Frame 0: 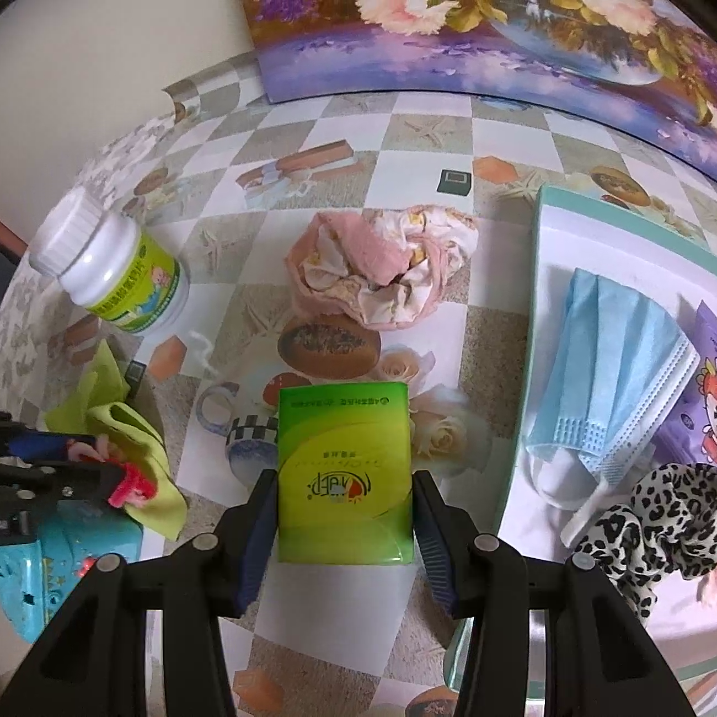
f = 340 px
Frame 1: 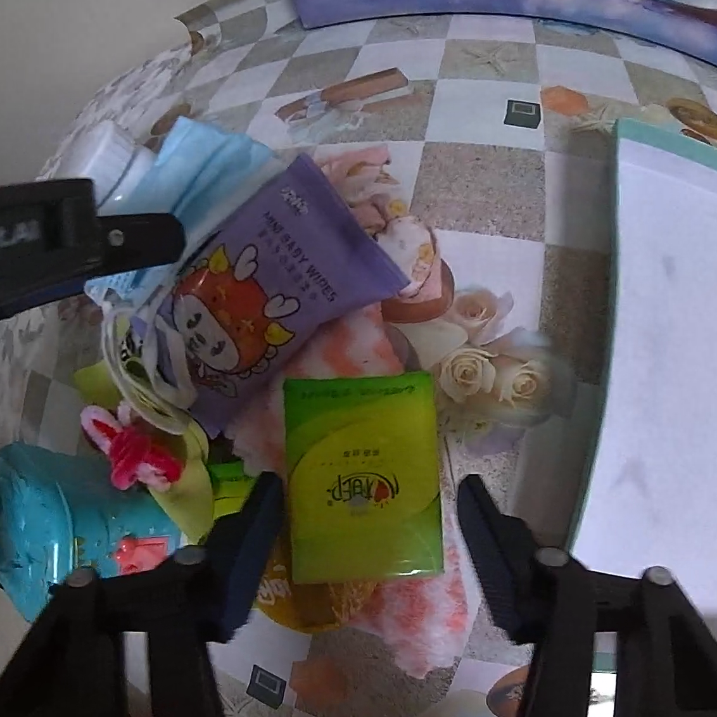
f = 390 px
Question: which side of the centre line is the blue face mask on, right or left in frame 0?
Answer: right

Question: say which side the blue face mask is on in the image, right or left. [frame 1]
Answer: left

